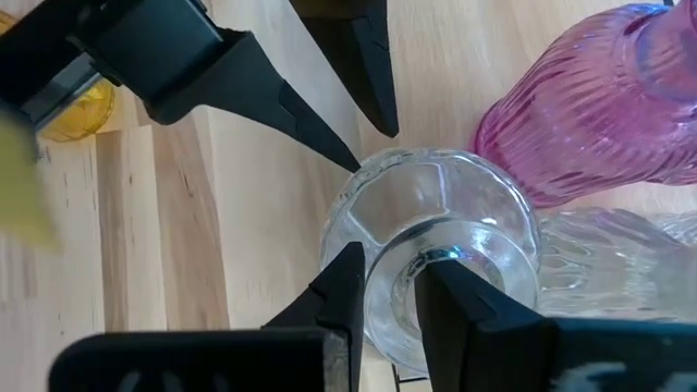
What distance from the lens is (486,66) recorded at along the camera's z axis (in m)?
0.213

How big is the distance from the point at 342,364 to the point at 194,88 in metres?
0.071

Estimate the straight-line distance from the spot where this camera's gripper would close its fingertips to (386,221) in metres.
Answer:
0.011

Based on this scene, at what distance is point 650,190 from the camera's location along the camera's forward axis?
200 mm

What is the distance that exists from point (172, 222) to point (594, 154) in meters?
0.253

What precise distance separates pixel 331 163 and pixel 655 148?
7.24 inches

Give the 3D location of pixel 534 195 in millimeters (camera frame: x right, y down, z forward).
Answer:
(86, 0, 168)

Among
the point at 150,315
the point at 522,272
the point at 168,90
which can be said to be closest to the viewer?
the point at 168,90

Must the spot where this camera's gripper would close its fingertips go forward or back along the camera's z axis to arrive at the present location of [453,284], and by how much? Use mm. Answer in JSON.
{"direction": "back", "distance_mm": 35}

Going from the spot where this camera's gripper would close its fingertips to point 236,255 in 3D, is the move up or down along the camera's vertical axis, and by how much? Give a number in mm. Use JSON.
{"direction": "down", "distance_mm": 23}

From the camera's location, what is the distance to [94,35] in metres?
0.076

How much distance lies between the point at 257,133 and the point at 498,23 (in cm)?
17.7

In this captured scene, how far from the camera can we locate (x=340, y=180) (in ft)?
0.824

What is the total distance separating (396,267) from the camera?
0.101m

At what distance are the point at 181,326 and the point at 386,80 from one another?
218mm

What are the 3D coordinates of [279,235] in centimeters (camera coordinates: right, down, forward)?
(-5.3, 2.8, 24.8)

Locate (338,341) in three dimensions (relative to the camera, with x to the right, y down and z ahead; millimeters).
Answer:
(-2, 19, 46)

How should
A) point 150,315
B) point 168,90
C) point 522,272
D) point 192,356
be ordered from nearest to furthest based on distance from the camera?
point 192,356
point 168,90
point 522,272
point 150,315

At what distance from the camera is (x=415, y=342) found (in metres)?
0.104

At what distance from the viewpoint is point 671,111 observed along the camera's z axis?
9.8 centimetres

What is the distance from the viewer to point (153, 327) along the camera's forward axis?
0.242 metres

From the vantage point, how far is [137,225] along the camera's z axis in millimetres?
253

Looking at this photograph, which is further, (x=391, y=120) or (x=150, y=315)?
(x=150, y=315)

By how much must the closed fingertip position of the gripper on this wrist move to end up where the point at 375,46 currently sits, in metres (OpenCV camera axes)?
(-0.004, -0.068, 0.007)

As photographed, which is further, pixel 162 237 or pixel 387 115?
pixel 162 237

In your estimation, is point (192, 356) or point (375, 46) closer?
point (192, 356)

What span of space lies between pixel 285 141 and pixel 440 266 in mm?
196
